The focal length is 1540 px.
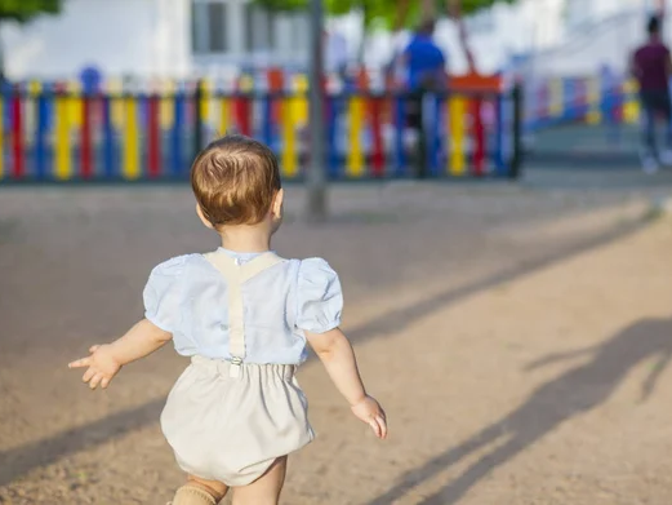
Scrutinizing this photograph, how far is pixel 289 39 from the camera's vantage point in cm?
4674

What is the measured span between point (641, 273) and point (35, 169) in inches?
374

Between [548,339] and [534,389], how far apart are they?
1.16 m

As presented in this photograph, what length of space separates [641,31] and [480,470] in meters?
36.3

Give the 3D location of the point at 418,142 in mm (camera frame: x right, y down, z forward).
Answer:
(903, -1199, 16881)

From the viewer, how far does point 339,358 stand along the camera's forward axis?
360cm

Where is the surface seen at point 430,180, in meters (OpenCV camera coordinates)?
(1.03, -0.79, 16.85)

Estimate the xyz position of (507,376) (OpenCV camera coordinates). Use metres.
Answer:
(0.74, 0.54, 6.68)

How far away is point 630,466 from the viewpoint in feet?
16.8

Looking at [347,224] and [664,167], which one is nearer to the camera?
[347,224]

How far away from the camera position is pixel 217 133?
386cm

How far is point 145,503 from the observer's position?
4.68 metres

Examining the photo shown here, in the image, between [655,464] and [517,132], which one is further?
[517,132]

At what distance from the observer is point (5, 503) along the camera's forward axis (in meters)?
4.63

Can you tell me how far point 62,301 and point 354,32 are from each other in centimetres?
5503

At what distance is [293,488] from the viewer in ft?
15.9

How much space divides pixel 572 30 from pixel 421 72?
102ft

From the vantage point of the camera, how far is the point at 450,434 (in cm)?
560

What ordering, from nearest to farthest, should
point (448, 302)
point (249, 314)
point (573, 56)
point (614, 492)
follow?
point (249, 314) → point (614, 492) → point (448, 302) → point (573, 56)

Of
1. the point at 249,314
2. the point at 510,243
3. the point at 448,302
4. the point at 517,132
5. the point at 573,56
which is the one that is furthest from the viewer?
the point at 573,56

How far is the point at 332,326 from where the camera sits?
356 centimetres

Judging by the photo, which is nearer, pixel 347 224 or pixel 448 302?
pixel 448 302

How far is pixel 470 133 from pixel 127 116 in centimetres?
383
